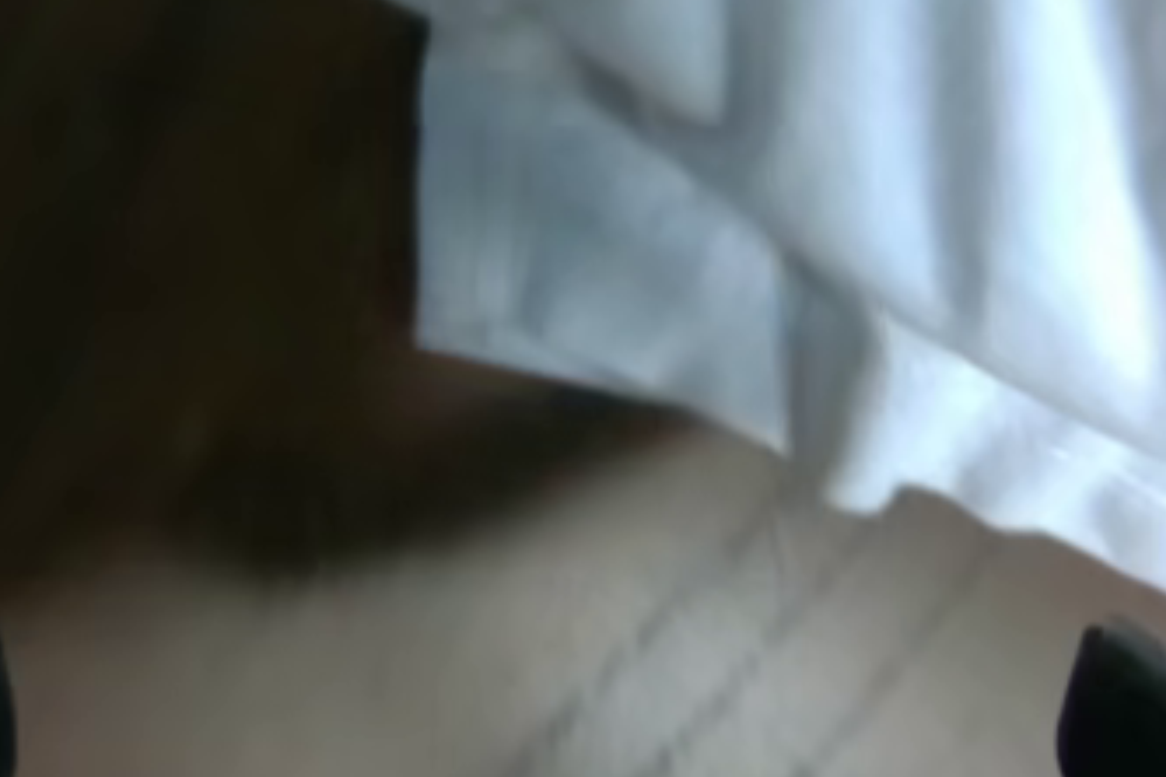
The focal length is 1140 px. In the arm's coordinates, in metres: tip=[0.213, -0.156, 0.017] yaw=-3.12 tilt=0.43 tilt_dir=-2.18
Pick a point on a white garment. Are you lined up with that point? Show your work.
White garment: at (1045, 64)
Where the gripper would land: (462, 601)
Error right in the picture ≈ 0.040 m
Error up in the picture ≈ 0.054 m
Picture right, in the arm's axes = (cos(yaw), sin(yaw)) = (cos(-3.12), sin(-3.12)) = (-1.000, -0.022)
Picture up, in the arm's axes = (-sin(yaw), cos(yaw)) = (0.022, -1.000)
Move = error right * picture right + error up * picture up = 0.040 * (-1.000, -0.022) + 0.054 * (0.022, -1.000) = (-0.039, -0.055) m
Goal = tip + move = (0.213, -0.156) + (-0.039, -0.055) = (0.174, -0.211) m
Distance to move = sqrt((-0.039)^2 + (-0.055)^2) = 0.067 m
Lined up (within 0.02 m)? 0.067 >= 0.02, so no
